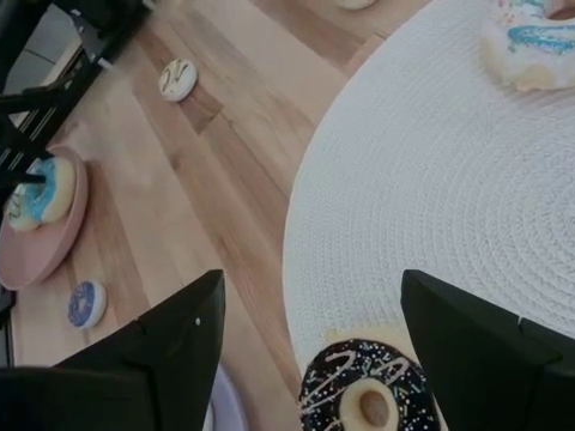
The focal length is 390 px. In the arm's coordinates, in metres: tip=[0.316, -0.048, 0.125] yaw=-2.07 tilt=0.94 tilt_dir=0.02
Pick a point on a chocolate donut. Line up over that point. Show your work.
Chocolate donut: at (359, 366)
Where the gripper would land: (436, 338)
Error right in the picture ≈ -0.034 m
Error up in the picture ≈ -0.014 m
Picture right, in the arm's axes = (cos(yaw), sin(yaw)) = (cos(-2.07), sin(-2.07)) = (-0.479, -0.878)
Picture up, in the arm's axes = (-sin(yaw), cos(yaw)) = (0.878, -0.479)
Move = error right * picture right + error up * picture up = -0.034 * (-0.479, -0.878) + (-0.014) * (0.878, -0.479) = (0.004, 0.037) m
Goal = tip + move = (0.316, -0.048) + (0.004, 0.037) = (0.320, -0.011) m
Distance to move = sqrt(0.004^2 + 0.037^2) = 0.037 m
Lined up before moving (within 0.02 m)? 0.037 >= 0.02, so no
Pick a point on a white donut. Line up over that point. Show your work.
White donut: at (548, 54)
Where the gripper would land: (436, 338)
Error right in the picture ≈ 0.082 m
Error up in the picture ≈ 0.128 m
Picture right, in the arm's axes = (cos(yaw), sin(yaw)) = (cos(-2.07), sin(-2.07)) = (-0.479, -0.878)
Picture up, in the arm's axes = (-sin(yaw), cos(yaw)) = (0.878, -0.479)
Move = error right * picture right + error up * picture up = 0.082 * (-0.479, -0.878) + 0.128 * (0.878, -0.479) = (0.073, -0.133) m
Goal = tip + move = (0.316, -0.048) + (0.073, -0.133) = (0.389, -0.181) m
Distance to move = sqrt(0.073^2 + (-0.133)^2) = 0.152 m
Lined up before moving (within 0.02 m)? 0.152 >= 0.02, so no
